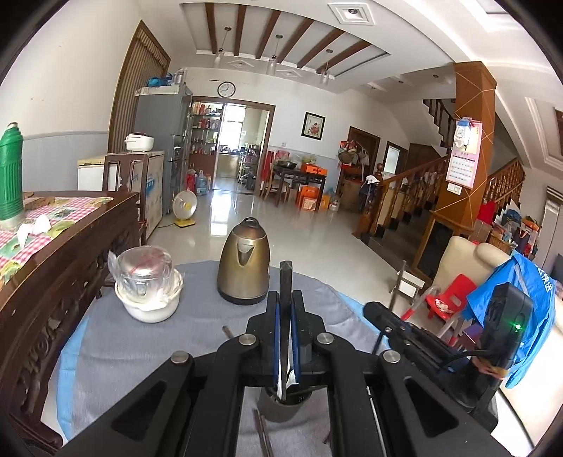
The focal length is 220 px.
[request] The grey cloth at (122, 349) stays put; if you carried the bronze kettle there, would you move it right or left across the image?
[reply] Left
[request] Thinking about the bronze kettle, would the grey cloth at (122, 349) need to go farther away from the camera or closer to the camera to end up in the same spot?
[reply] Farther
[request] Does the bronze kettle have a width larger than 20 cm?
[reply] No
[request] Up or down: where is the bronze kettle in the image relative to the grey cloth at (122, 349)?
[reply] Up
